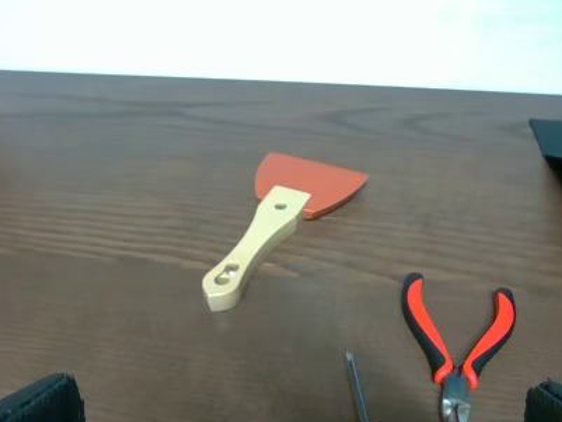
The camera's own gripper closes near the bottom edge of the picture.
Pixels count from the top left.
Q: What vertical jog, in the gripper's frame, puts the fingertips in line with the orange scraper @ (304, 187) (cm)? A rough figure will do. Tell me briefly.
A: You'd move 6 centimeters down.
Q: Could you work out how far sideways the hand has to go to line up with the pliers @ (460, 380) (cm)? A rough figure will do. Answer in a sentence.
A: The side offset from the fingertips to the pliers @ (460, 380) works out to 9 centimeters right.
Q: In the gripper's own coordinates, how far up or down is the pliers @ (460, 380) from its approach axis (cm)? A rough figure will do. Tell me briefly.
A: It's 11 centimeters down.
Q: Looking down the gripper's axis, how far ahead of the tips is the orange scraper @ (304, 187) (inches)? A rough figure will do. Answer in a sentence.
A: The forward offset of the orange scraper @ (304, 187) from the gripper's fingertips along the tool axis is 12 inches.
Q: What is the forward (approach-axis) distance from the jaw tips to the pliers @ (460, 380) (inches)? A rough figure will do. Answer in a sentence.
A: The forward offset of the pliers @ (460, 380) from the gripper's fingertips along the tool axis is 5 inches.
